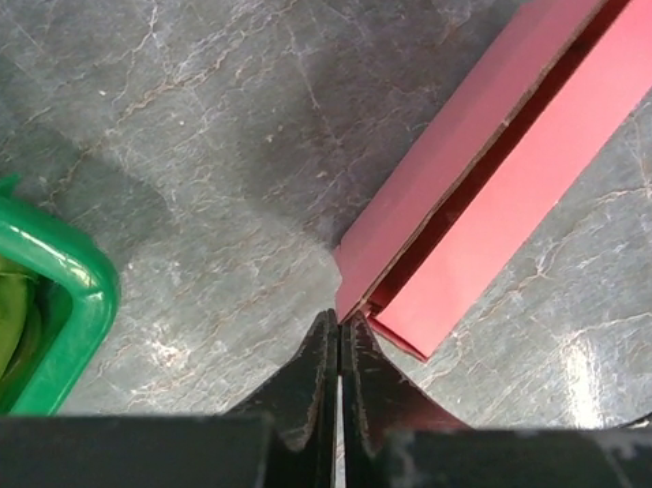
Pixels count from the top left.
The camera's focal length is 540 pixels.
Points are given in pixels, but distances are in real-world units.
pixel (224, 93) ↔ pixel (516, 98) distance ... 0.113 meters.
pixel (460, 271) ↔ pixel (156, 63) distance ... 0.134 meters.
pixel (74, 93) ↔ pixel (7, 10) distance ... 0.032 meters.
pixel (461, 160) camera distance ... 0.148 meters.
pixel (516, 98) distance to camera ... 0.143 meters.
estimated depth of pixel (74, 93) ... 0.197 meters.
